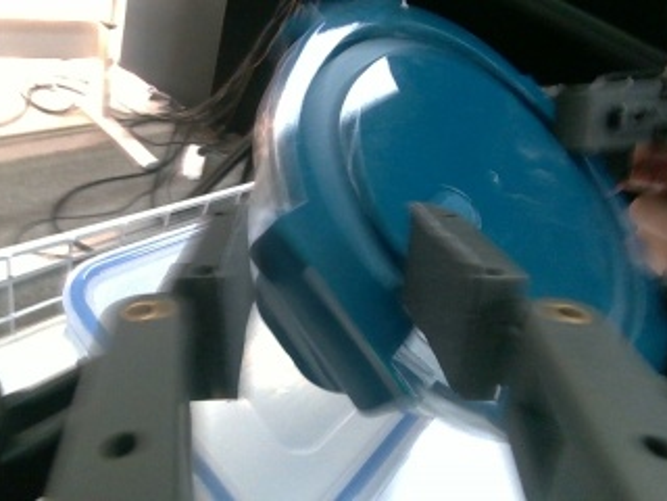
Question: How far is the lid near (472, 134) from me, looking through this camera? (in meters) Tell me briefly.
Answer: Maybe 0.163 m.

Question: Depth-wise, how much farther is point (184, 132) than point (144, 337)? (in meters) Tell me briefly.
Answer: by 1.954 m

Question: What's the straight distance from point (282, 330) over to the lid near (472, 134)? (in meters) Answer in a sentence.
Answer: The distance is about 0.099 m.

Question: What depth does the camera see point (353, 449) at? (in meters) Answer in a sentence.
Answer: It's about 0.152 m away.

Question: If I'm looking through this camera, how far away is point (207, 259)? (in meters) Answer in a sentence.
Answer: The depth is 0.083 m.

